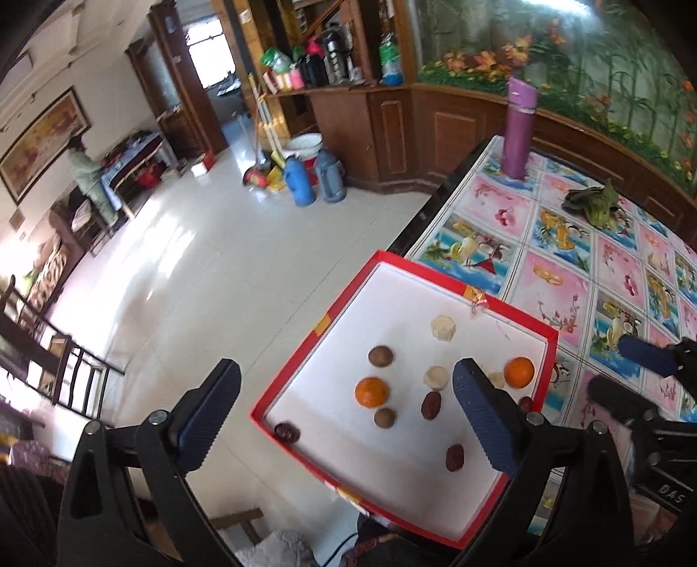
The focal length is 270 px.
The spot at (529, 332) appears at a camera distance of 27.4 centimetres.
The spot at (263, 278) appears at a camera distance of 143.2 centimetres.
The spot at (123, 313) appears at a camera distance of 152.0 centimetres.
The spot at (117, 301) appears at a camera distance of 161.8 centimetres.
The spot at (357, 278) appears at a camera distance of 33.5 centimetres.
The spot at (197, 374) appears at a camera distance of 114.5 centimetres.
